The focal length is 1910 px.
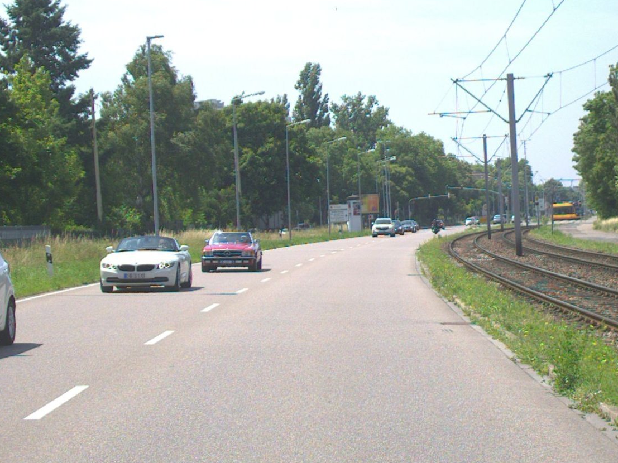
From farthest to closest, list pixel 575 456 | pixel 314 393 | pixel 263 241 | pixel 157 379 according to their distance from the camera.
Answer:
pixel 263 241
pixel 157 379
pixel 314 393
pixel 575 456

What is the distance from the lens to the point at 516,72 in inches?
3068

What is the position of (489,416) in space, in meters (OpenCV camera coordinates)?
(1.36, 1.38, 14.31)

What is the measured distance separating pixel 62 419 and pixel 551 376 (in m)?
5.46

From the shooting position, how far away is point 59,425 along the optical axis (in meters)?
13.9

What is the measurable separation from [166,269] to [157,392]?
2690 cm

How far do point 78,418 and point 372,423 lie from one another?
2214 millimetres

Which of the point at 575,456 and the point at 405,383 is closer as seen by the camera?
the point at 575,456

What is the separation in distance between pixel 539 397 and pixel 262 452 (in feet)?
14.3

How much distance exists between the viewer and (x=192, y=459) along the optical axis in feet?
38.6

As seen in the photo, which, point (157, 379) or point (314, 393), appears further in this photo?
point (157, 379)

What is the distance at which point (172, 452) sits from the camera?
1219 centimetres

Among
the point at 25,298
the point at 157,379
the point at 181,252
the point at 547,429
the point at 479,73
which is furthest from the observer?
the point at 479,73

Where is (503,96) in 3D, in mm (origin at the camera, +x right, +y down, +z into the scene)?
(7945, -5459, 77961)

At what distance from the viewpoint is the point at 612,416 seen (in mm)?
14300

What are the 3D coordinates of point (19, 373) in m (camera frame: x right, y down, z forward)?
(-2.79, 1.36, 18.54)

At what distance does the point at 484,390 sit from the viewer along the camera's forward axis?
1646 cm

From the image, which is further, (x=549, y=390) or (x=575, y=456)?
(x=549, y=390)

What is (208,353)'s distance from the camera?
20842 millimetres

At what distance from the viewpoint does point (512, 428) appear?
13.5 meters

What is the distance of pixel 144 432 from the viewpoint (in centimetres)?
1337

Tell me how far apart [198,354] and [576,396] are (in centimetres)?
589

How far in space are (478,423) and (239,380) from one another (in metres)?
4.13
